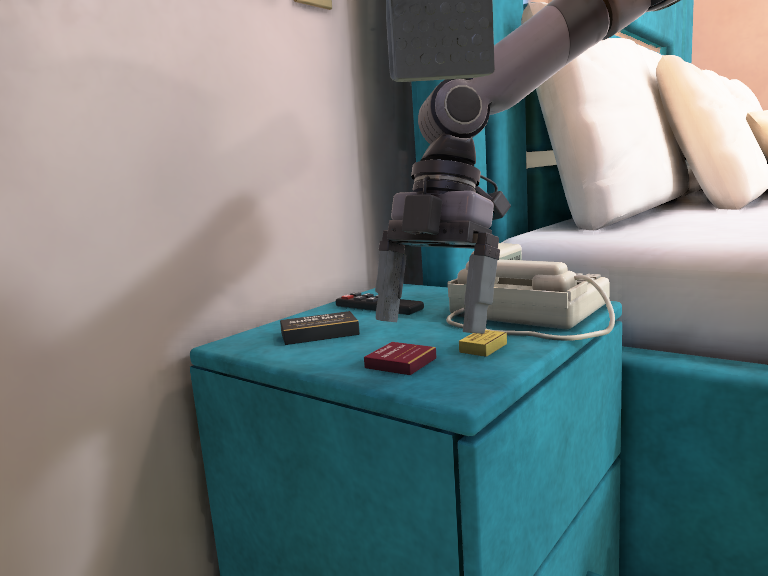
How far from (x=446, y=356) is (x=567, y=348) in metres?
0.146

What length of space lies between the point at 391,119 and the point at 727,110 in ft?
2.554

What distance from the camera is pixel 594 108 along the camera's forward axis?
43.75 inches

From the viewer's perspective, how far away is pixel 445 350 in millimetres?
691

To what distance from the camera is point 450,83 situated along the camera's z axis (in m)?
0.570

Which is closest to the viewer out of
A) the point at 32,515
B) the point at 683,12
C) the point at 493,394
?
the point at 493,394

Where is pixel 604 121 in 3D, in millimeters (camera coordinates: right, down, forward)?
(420, -317, 1110)

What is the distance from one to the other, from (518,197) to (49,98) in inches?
34.54

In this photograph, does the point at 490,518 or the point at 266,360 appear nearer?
the point at 490,518

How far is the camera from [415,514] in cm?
58.0

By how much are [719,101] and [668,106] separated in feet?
0.348

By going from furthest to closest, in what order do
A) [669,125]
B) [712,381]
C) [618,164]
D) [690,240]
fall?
[669,125] → [618,164] → [690,240] → [712,381]

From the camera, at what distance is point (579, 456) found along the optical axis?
74.8 centimetres

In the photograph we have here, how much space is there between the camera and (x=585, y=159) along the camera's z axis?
1.107m

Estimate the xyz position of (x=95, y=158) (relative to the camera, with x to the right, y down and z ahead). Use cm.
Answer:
(-34.3, -15.4, 69.3)

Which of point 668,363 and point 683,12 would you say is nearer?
point 668,363

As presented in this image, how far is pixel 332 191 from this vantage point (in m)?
1.019

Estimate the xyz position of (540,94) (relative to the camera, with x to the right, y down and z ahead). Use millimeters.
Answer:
(307, -379, 1141)

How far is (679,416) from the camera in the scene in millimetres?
851

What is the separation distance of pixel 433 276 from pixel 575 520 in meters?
0.474

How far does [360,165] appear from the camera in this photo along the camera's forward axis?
1.073 meters

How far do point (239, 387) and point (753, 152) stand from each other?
1.245 meters

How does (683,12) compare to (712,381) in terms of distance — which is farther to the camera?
(683,12)
